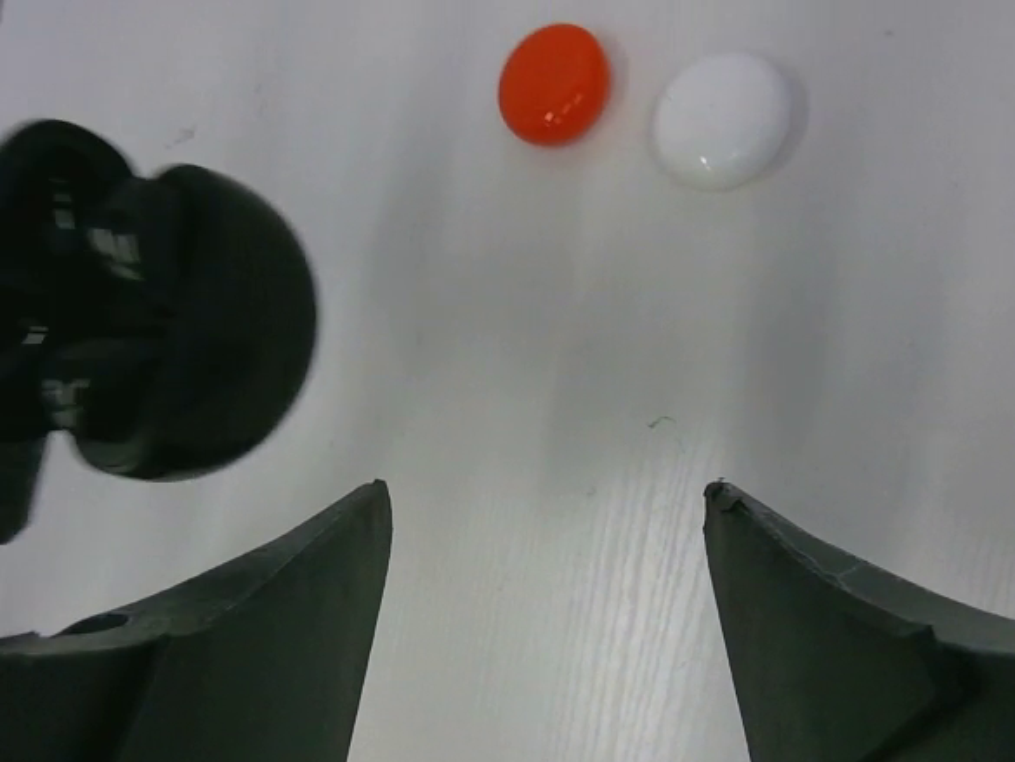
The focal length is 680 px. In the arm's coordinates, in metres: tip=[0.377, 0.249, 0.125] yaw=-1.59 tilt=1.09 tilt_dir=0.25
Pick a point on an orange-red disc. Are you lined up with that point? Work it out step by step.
Orange-red disc: at (552, 91)
Where the gripper would land, going straight down: (689, 501)
Offset right in the picture: about -0.045 m
Offset up in the picture: about 0.164 m
Picture right, in the arm's axes = (cos(yaw), sin(yaw)) = (cos(-1.59), sin(-1.59)) = (-0.019, -1.000)
Picture up, in the arm's axes = (-sin(yaw), cos(yaw)) = (1.000, -0.019)
Move = offset right * picture right + offset up * picture up = -0.045 * (-0.019, -1.000) + 0.164 * (1.000, -0.019) = (0.165, 0.042) m
Goal = tip + move = (0.377, 0.249) + (0.165, 0.042) = (0.542, 0.291) m
Distance to move = sqrt(0.165^2 + 0.042^2) = 0.170 m
Lined up (within 0.02 m)? 0.170 >= 0.02, so no
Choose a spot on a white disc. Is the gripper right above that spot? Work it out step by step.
White disc: at (722, 113)
Where the gripper would land, going straight down: (689, 501)
Offset right in the picture: about 0.022 m
Offset up in the picture: about 0.136 m
Picture right, in the arm's axes = (cos(yaw), sin(yaw)) = (cos(-1.59), sin(-1.59)) = (-0.019, -1.000)
Picture up, in the arm's axes = (-sin(yaw), cos(yaw)) = (1.000, -0.019)
Move = offset right * picture right + offset up * picture up = 0.022 * (-0.019, -1.000) + 0.136 * (1.000, -0.019) = (0.136, -0.025) m
Goal = tip + move = (0.377, 0.249) + (0.136, -0.025) = (0.513, 0.224) m
Distance to move = sqrt(0.136^2 + (-0.025)^2) = 0.138 m
Lined up (within 0.02 m)? 0.138 >= 0.02, so no
